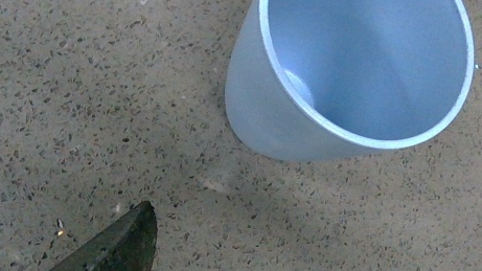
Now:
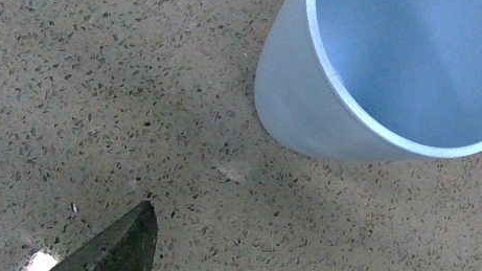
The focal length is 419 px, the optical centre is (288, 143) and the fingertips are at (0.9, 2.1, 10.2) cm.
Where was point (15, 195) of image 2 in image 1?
[1, 215]
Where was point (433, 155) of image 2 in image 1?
[385, 147]
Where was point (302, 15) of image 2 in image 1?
[258, 31]
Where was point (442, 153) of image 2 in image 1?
[394, 144]
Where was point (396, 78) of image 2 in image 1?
[352, 83]
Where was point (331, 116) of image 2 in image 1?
[292, 121]
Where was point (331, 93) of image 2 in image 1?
[289, 101]
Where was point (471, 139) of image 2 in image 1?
[418, 130]
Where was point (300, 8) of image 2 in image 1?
[256, 25]
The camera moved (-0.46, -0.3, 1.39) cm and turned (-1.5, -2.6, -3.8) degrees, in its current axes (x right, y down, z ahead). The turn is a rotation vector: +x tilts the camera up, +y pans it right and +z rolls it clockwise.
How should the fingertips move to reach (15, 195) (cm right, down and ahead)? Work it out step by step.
Match in image 1: (1, 215)
Lens distortion: small
With the camera's turn undone = (1, 215) rotated by (1.5, 2.6, 3.8) degrees = (25, 184)
Shift in y = 184 − 195 = -11 px
Pixels from centre = 184 − 143 = 41 px
Depth = (focal length × move down − pixels from centre × move ahead) ÷ shift = (419 × (-0.3) − 41 × 1.39) ÷ (-11) = (-125.7 − 56.99) ÷ (-11) = -182.69 ÷ (-11) = 16.6 cm
Right of the camera ≈ -11.0 cm
Down from the camera ≈ 2.1 cm
Offset = (right, down, depth) − fingertips = (-11.0, 2.1, 16.6) − (0.9, 2.1, 10.2) = (-11.9, 0.0, 6.4) cm
Between the fingers? no
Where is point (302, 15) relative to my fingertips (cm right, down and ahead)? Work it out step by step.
Match in image 1: (258, 31)
Lens distortion: small
With the camera's turn undone = (258, 31) rotated by (1.5, 2.6, 3.8) degrees = (285, 18)
Shift in x = 285 − 302 = -17 px
Pixels from centre = 285 − 288 = -3 px
Depth = (focal length × move right − pixels from centre × move ahead) ÷ shift = (419 × (-0.46) − (-3) × 1.39) ÷ (-17) = (-192.74 − (-4.17)) ÷ (-17) = -188.57 ÷ (-17) = 11.1 cm
Right of the camera = (x − centre x) × depth ÷ focal length = (302 − 288) × 11.1 ÷ 419 = 0.4 cm
Down from the camera = (y − centre y) × depth ÷ focal length = (15 − 143) × 11.1 ÷ 419 = -3.4 cm
Offset = (right, down, depth) − fingertips = (0.4, -3.4, 11.1) − (0.9, 2.1, 10.2) = (-0.5, -5.5, 0.9) cm
Between the fingers? no
